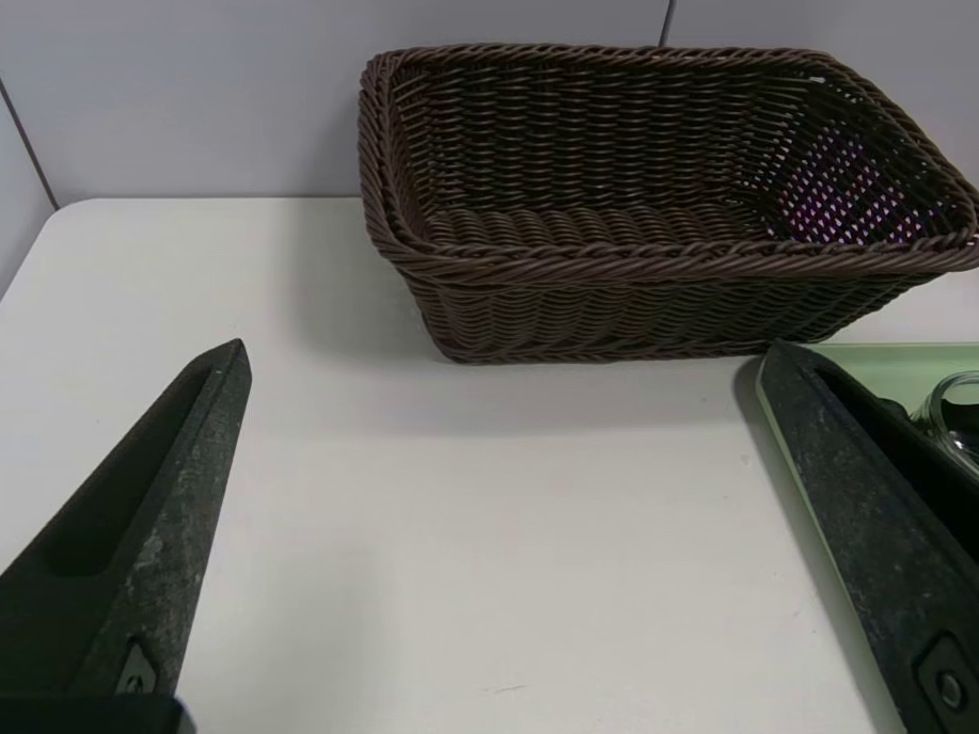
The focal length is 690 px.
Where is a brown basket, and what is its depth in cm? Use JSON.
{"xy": [643, 201], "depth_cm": 47.2}
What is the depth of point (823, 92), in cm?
41.6
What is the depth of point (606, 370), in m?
0.38
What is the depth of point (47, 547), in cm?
7.3
